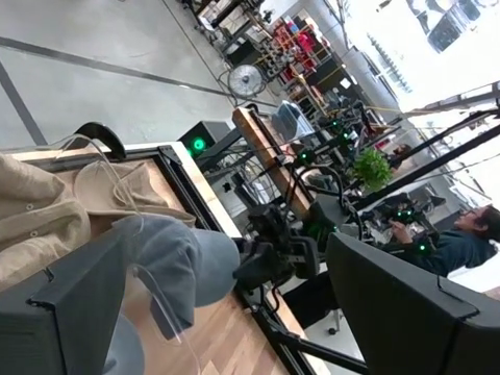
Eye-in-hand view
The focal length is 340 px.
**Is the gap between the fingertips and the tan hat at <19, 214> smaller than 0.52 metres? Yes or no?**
Yes.

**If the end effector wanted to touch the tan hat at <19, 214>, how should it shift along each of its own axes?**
Left: 0.227 metres; down: 0.099 metres; forward: 0.249 metres.

